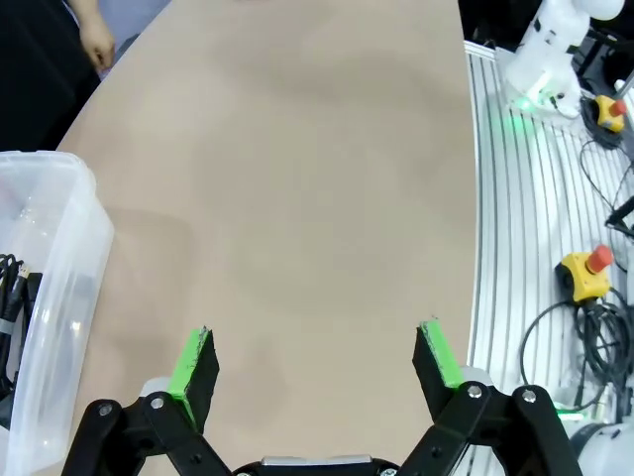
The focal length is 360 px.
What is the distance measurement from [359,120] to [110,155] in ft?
1.122

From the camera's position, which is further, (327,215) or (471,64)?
(471,64)

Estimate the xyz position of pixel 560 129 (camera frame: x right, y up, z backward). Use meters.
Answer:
(0.576, 0.270, -0.682)

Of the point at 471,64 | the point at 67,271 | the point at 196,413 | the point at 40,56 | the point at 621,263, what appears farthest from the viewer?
the point at 471,64

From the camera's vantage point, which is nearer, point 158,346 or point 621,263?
point 158,346

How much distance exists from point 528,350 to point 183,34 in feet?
2.594

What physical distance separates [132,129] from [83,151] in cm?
8.0

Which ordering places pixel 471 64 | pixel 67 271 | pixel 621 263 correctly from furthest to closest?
1. pixel 471 64
2. pixel 621 263
3. pixel 67 271

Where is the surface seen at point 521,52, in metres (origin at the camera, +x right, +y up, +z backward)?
(0.482, 0.450, -0.662)

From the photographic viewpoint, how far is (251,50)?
514 mm

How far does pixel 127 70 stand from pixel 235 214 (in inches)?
14.02

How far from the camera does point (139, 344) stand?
332 mm

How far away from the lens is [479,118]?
2.209 feet

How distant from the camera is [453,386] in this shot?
0.099 metres

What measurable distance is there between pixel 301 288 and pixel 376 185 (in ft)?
0.500

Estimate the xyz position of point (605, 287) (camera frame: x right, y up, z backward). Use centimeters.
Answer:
(48.9, -7.3, -46.3)

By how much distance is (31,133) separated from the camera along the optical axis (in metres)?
0.473

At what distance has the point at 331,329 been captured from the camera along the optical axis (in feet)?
1.144

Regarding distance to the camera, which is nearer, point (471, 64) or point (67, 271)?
point (67, 271)

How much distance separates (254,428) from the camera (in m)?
0.306

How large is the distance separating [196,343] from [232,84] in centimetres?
45.2

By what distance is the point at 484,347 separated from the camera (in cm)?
49.1

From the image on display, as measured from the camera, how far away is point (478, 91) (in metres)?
0.708
